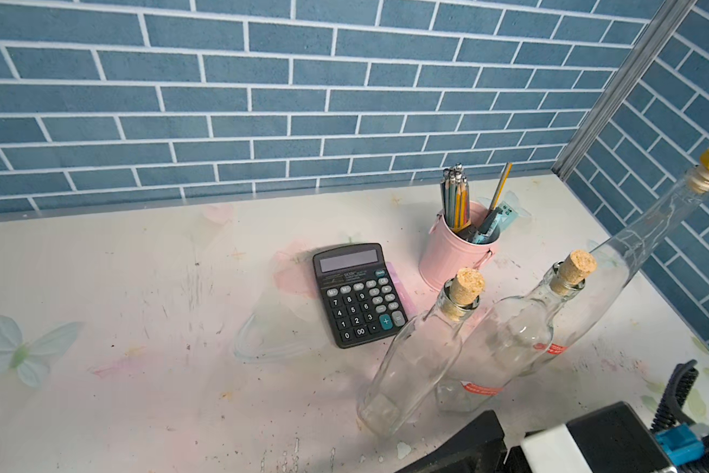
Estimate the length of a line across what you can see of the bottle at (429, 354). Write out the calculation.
True span ≈ 5.2 cm
Opposite edges: (400, 332), (447, 368)
Span in the image = sqrt((447 - 400)^2 + (368 - 332)^2) = 59 px
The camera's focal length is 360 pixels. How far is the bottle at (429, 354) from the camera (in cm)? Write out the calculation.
Depth = focal length * true span / span in the image = 360 * 5.2 / 59 = 31.7 cm
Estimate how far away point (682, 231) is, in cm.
71.1
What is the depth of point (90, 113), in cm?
49.5
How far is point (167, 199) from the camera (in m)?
0.635
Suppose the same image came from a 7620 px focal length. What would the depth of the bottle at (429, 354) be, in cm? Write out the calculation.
Depth = focal length * true span / span in the image = 7620 * 5.2 / 59 = 671.6 cm
